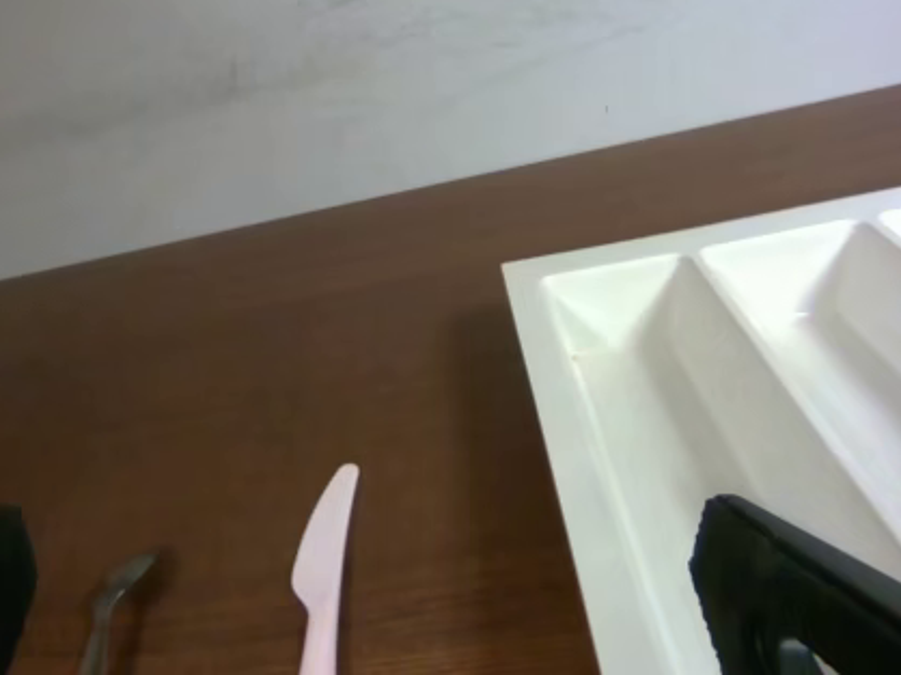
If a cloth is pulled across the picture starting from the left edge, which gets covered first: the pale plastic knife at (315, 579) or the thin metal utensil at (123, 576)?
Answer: The thin metal utensil.
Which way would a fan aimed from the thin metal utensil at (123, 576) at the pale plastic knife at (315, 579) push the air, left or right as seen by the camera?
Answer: Right.
